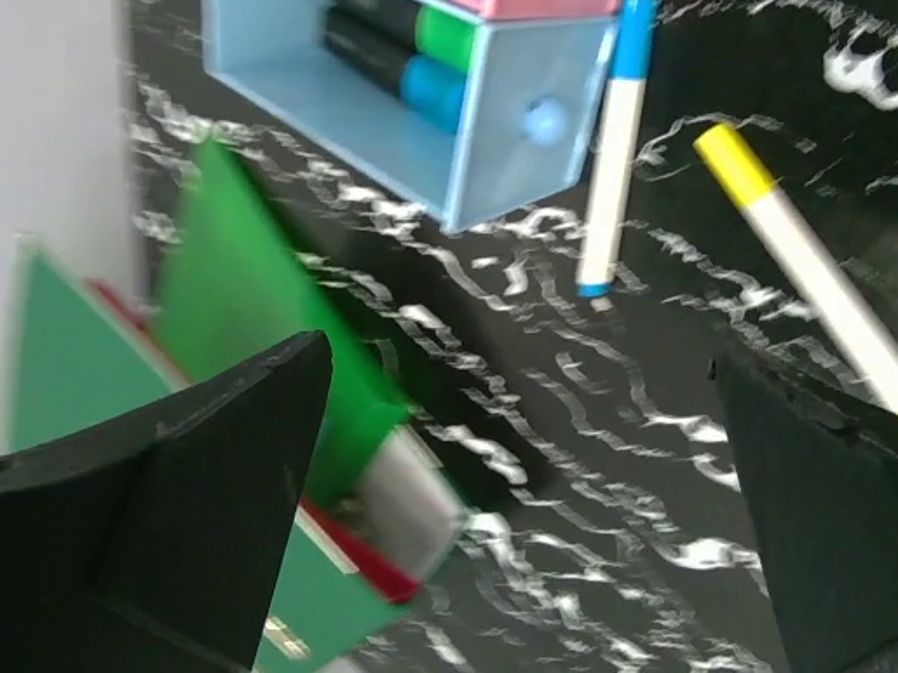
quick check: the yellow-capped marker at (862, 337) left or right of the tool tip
right
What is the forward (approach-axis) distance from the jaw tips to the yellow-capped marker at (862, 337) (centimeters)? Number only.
5.2
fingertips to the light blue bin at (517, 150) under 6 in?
Yes.
